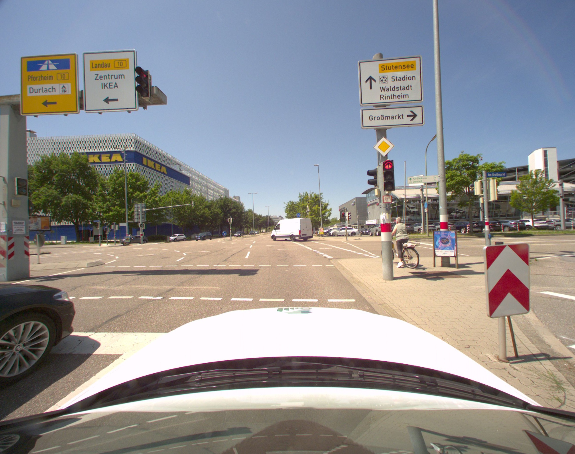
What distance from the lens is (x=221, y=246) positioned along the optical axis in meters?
18.6

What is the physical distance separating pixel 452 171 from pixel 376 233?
31.5 ft

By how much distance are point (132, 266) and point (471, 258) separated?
14.1m

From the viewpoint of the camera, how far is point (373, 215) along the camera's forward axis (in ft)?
192

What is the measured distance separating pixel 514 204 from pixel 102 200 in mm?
66010

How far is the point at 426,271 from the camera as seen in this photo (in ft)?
22.5

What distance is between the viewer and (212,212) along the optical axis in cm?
6769

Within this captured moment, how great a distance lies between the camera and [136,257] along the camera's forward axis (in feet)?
41.5

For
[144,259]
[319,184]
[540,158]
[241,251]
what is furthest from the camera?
[540,158]

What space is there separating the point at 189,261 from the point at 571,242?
883 inches

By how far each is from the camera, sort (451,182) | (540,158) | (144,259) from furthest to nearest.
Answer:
(540,158)
(451,182)
(144,259)

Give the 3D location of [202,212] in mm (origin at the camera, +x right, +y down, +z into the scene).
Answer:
(-23658, -3343, 57222)

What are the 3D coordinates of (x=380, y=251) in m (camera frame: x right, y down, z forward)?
(5.12, 1.46, 12.45)

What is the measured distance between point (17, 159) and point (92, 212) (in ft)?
159

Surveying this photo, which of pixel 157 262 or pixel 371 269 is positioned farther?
pixel 157 262

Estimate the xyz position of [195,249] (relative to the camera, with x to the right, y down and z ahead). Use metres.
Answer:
(-7.25, 1.80, 16.24)

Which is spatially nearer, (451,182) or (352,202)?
(451,182)

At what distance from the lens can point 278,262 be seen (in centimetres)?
924

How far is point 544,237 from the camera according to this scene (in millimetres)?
16620

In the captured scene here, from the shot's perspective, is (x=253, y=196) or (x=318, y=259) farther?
(x=253, y=196)

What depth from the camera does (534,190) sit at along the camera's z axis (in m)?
23.2

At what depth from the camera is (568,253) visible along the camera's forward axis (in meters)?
9.45

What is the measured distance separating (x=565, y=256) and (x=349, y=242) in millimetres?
11907
